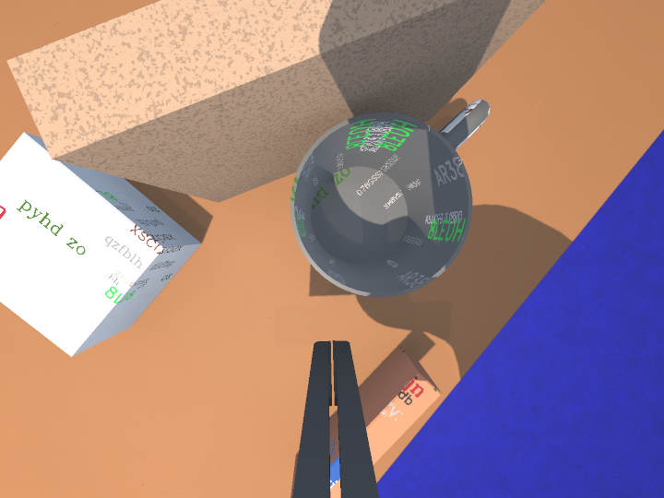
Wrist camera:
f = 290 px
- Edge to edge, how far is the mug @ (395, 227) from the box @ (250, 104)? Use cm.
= 0.5
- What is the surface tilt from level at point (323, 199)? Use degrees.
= 0
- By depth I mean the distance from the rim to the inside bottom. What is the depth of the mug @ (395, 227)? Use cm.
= 7.2
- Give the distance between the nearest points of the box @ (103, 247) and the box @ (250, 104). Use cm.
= 2.8
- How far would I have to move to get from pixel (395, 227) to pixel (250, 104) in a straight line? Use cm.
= 12.4
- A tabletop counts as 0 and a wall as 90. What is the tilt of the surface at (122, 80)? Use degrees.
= 0
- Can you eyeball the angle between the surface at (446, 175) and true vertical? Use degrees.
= 0
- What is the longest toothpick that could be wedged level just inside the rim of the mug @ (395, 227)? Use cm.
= 6.8
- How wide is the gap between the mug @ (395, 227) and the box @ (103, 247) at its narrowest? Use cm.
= 6.8
